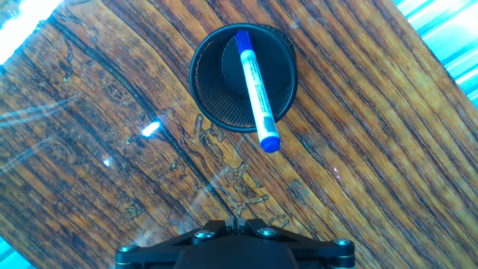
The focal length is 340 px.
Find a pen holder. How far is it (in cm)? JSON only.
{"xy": [219, 93], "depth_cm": 34.0}
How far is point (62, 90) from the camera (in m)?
0.42
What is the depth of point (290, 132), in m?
0.38
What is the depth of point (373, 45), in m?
0.34
